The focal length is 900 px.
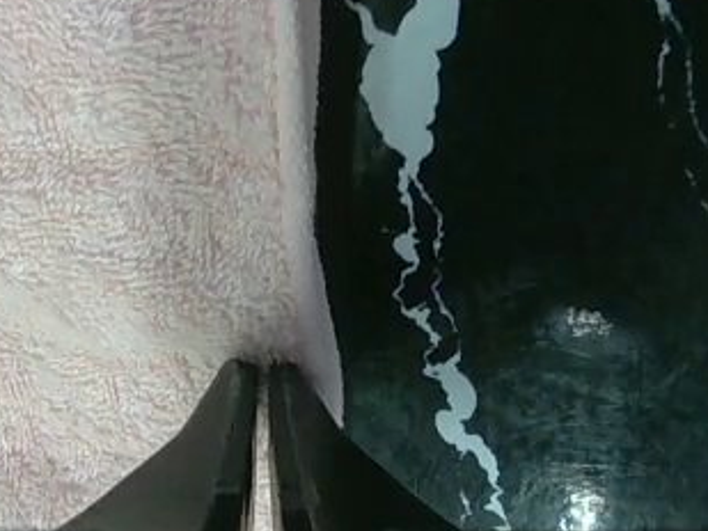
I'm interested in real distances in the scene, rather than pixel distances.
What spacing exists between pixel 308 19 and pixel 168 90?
23 millimetres

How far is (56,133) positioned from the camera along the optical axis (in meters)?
0.133

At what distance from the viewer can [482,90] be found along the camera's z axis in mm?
120

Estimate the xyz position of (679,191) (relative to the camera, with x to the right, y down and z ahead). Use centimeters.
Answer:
(4.2, -1.0, 12.2)

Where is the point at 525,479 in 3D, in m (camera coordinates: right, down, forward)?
(0.028, 0.035, 0.152)

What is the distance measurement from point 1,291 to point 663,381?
0.354 feet

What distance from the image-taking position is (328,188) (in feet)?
0.433

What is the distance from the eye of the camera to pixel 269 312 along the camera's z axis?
142 millimetres

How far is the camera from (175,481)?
0.304ft

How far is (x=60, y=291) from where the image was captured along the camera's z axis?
0.485ft

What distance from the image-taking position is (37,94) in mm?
130

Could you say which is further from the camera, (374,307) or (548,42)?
(374,307)

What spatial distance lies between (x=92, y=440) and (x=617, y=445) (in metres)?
0.092

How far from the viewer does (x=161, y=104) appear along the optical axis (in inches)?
5.03

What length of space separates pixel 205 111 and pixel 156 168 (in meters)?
0.013

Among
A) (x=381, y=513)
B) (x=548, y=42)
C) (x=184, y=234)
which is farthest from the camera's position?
(x=184, y=234)

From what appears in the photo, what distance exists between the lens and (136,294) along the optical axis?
14.5cm

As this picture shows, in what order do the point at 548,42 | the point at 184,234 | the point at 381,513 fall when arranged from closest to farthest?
the point at 381,513 < the point at 548,42 < the point at 184,234

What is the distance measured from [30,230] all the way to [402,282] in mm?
61

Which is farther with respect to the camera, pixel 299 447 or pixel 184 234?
pixel 184 234

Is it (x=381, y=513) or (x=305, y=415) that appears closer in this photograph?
(x=381, y=513)

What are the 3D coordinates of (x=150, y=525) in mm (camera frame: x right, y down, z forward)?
(-19, 24, 81)
